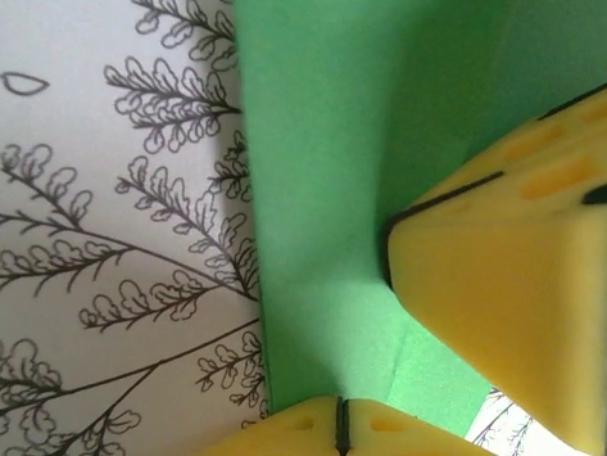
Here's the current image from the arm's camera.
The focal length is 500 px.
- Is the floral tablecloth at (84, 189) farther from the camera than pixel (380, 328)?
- no
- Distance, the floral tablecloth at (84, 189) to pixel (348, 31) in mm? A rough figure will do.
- In the real scene, the floral tablecloth at (84, 189) and pixel (348, 31) are separated by 43 mm, point to point.
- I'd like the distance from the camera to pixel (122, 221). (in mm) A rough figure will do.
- The z-distance from the camera to pixel (122, 221) is 65 mm.
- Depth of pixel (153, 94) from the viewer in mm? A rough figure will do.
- The scene depth at pixel (153, 94) is 64 mm.
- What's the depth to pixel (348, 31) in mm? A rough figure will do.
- From the lens, pixel (348, 31) is about 75 mm away.
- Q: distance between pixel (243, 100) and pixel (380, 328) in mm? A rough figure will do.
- The direct distance between pixel (243, 100) and pixel (380, 328) works out to 47 mm.
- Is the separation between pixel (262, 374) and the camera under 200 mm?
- yes
